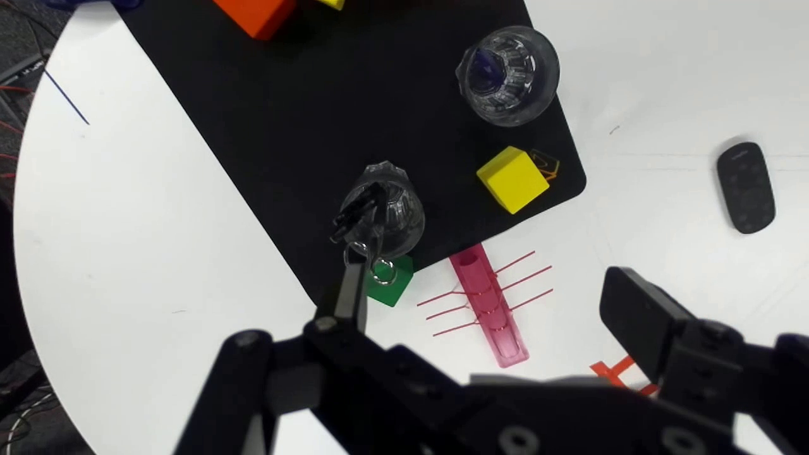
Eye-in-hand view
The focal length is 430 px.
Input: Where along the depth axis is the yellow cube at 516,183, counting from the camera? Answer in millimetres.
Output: The yellow cube at 516,183 sits about 458 millimetres away.
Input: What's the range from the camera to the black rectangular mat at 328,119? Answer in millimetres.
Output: 480 millimetres from the camera.
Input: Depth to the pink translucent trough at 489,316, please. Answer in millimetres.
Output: Around 549 millimetres.
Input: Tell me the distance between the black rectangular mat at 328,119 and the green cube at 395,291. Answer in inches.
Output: Around 8.2 inches, point to point.
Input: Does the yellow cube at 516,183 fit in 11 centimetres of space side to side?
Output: Yes.
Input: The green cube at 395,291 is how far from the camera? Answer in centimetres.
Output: Roughly 49.7 centimetres from the viewpoint.
